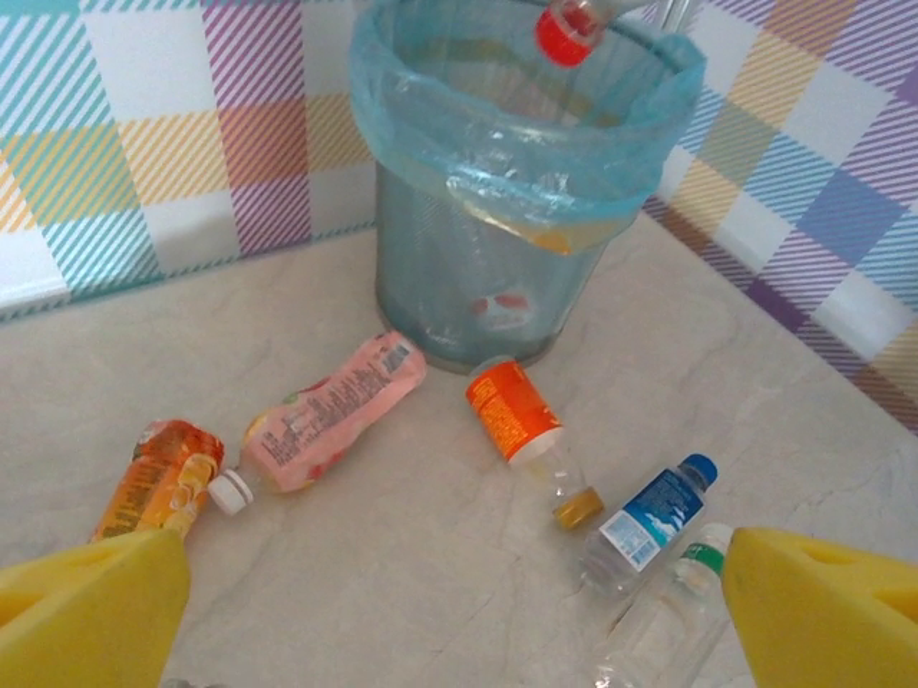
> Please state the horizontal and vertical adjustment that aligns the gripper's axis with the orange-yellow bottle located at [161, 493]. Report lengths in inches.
7.9 inches to the left, then 7.5 inches down.
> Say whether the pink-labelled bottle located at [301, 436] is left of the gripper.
Yes.
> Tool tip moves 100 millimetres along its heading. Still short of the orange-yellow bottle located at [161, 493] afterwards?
Yes.
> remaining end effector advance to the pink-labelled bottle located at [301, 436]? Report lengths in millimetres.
~291 millimetres.
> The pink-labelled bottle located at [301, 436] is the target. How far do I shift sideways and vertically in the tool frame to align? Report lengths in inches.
4.5 inches to the left, then 7.1 inches down.
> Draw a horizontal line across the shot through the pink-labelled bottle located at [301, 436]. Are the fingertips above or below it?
Below.
